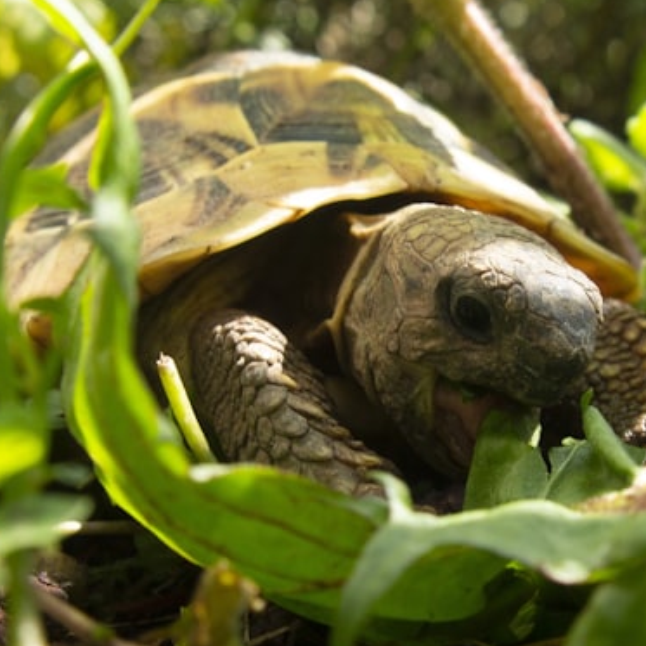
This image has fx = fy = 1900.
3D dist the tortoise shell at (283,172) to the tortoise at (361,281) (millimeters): 29
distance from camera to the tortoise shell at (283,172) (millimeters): 369
